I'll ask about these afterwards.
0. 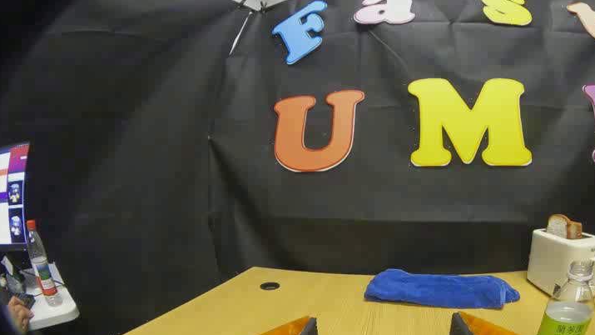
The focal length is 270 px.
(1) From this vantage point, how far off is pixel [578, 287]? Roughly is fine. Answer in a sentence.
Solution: It's roughly 109 mm from the lens.
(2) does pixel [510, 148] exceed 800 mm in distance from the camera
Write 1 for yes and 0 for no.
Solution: 0
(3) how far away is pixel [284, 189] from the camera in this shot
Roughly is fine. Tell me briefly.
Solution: 841 mm.
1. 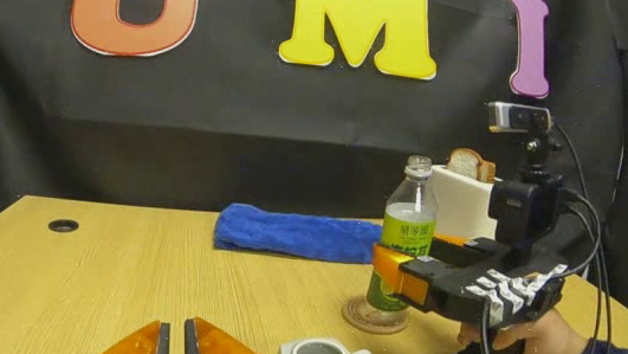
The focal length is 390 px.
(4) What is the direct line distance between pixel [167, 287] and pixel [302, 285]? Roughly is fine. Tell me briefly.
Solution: About 185 mm, straight-line.
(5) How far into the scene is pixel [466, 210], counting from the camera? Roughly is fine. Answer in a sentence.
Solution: The depth is 658 mm.
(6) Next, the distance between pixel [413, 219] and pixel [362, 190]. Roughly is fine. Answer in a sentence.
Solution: I get 410 mm.
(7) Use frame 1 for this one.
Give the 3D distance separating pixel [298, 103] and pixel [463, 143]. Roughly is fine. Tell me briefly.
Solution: Somewhere around 401 mm.
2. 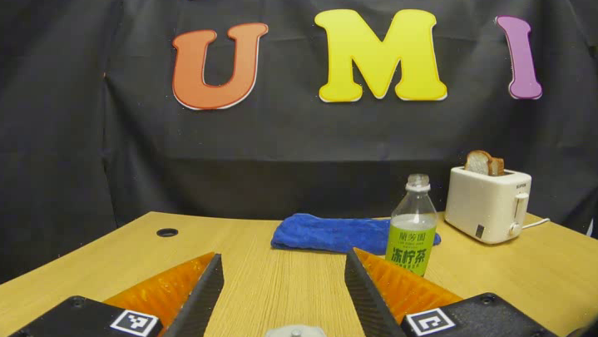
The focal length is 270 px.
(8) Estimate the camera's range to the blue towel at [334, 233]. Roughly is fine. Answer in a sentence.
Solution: The camera is 538 mm from the blue towel at [334, 233].
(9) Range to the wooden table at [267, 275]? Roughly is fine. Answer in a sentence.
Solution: Its depth is about 423 mm.
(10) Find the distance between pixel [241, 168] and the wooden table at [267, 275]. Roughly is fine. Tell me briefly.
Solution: About 356 mm.
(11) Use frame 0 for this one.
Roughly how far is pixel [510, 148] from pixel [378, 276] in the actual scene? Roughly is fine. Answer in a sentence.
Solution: They're about 532 mm apart.
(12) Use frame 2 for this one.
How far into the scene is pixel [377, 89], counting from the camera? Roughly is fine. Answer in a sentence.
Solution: I'd estimate 637 mm.
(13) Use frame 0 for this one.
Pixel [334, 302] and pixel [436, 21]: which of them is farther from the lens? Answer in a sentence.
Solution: Pixel [436, 21] is more distant.
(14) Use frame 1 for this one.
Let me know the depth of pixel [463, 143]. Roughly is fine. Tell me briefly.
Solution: Roughly 836 mm.
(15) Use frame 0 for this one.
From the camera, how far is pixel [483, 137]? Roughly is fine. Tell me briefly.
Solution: Looks like 587 mm.
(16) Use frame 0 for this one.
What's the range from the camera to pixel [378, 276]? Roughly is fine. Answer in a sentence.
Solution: Pixel [378, 276] sits about 586 mm away.
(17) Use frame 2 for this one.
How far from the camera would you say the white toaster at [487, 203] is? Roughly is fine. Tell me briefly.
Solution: 431 mm from the camera.
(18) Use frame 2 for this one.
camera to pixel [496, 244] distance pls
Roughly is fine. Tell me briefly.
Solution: Close to 433 mm.
